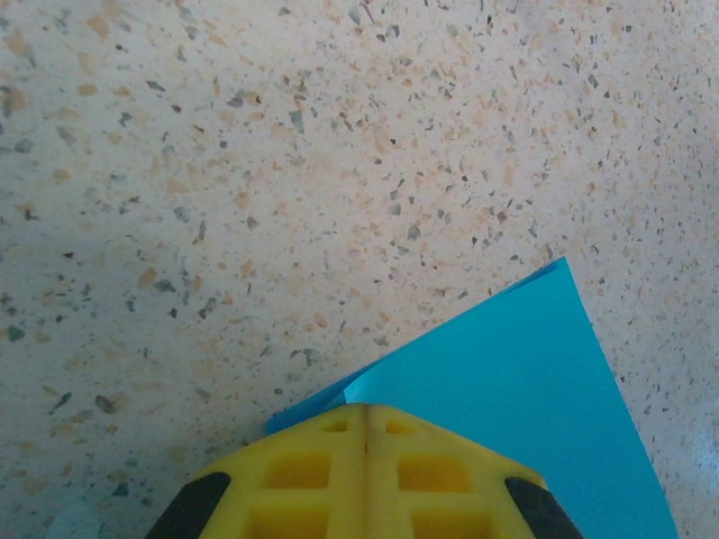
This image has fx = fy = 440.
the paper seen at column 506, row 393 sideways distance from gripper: Right by 4 cm
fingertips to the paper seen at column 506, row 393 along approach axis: 2 cm
